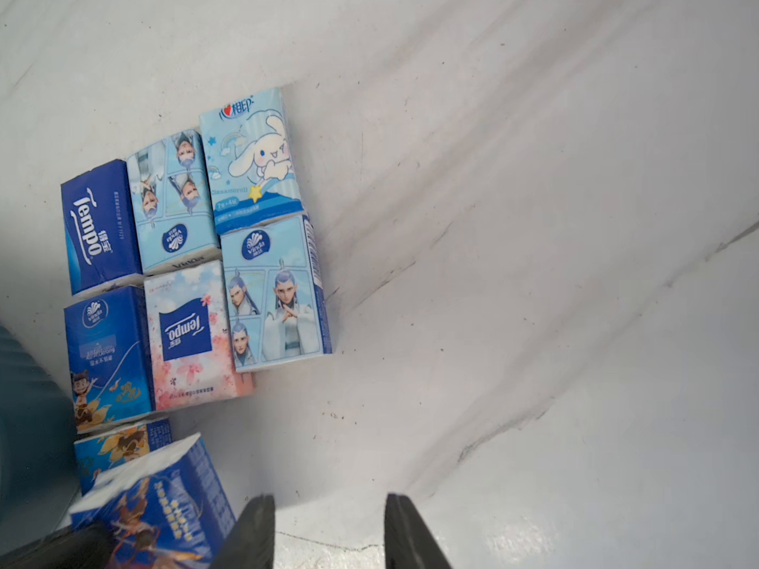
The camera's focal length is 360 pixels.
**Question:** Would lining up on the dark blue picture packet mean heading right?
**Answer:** No.

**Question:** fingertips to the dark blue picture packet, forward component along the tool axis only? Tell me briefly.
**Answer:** Around 2.3cm to go.

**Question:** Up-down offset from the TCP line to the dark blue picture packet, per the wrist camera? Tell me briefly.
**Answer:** 3.4cm down in the tool frame.

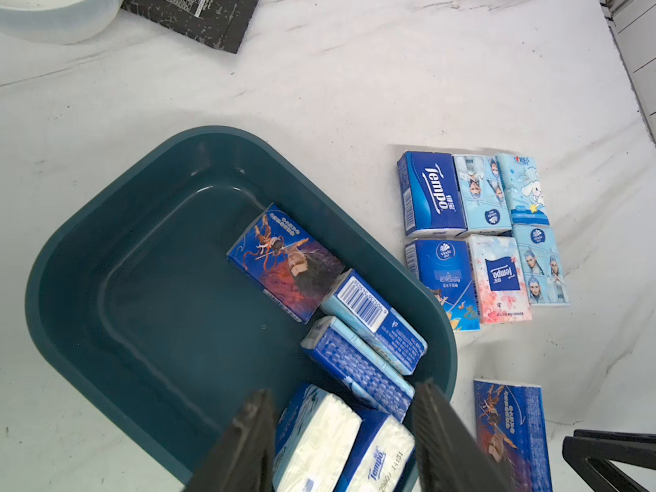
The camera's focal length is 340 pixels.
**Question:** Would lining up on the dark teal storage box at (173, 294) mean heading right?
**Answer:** No.

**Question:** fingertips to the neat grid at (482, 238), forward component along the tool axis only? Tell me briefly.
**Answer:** Around 20.7cm to go.

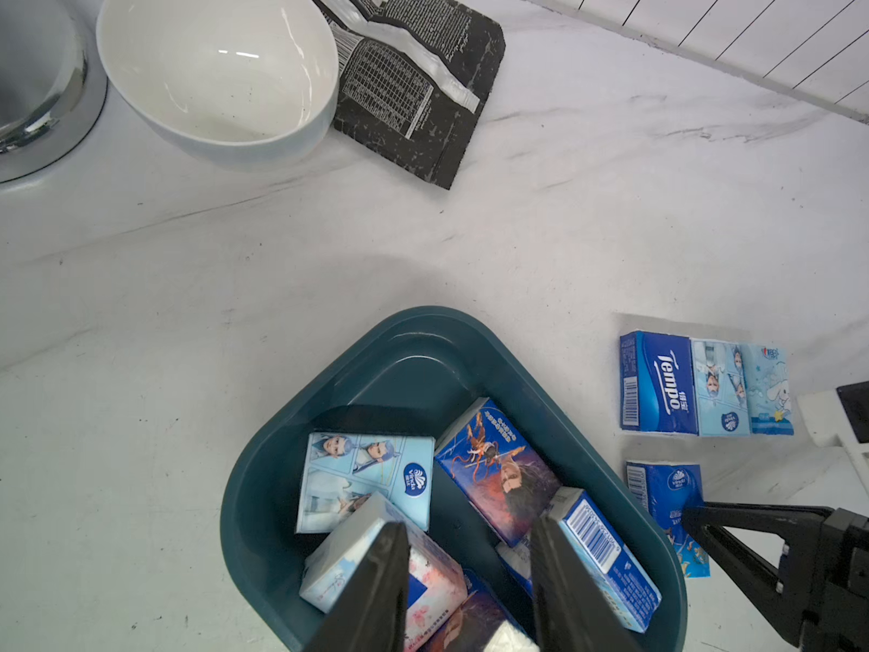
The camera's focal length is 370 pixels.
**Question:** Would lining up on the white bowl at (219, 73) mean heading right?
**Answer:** No.

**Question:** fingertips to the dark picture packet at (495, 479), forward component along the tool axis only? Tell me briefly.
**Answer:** Around 10.0cm to go.

